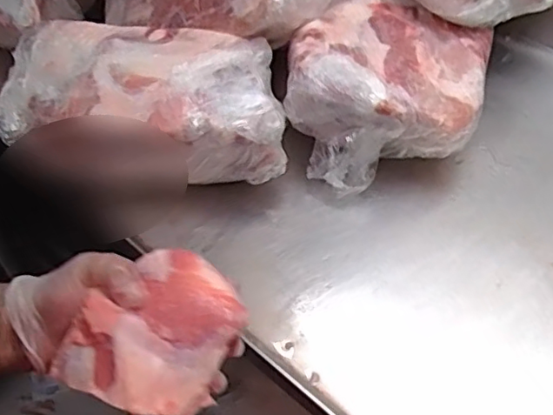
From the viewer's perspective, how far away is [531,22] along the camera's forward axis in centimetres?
90.4

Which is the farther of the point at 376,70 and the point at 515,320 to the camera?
the point at 376,70

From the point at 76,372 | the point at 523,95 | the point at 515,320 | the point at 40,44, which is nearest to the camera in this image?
the point at 76,372

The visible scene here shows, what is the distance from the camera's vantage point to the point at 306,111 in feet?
2.330

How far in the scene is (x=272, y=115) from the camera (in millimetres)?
674

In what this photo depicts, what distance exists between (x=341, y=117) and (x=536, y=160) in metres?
0.285

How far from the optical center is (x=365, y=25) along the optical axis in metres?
0.765

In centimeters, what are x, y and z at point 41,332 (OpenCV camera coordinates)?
(-17.2, 9.1, 43.4)

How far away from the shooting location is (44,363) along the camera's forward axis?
42.9 cm

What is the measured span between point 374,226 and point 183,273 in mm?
341

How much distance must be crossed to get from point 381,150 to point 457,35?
207 mm

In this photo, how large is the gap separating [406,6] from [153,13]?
0.344 m

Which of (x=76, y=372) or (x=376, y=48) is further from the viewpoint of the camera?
(x=376, y=48)

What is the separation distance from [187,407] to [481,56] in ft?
1.991

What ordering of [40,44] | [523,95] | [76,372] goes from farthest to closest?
[523,95]
[40,44]
[76,372]

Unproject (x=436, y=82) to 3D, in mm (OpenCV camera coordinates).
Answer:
(196, -153, 728)

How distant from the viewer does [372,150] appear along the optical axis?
2.361ft

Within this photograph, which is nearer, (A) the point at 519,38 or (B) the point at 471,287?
(B) the point at 471,287

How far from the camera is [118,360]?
40.9 cm

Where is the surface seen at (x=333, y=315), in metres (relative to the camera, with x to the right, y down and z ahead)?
(0.063, 0.119, 0.656)

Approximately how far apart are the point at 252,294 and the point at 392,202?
0.215 meters

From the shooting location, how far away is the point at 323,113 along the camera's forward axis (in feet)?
2.316

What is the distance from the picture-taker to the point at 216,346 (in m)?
0.424
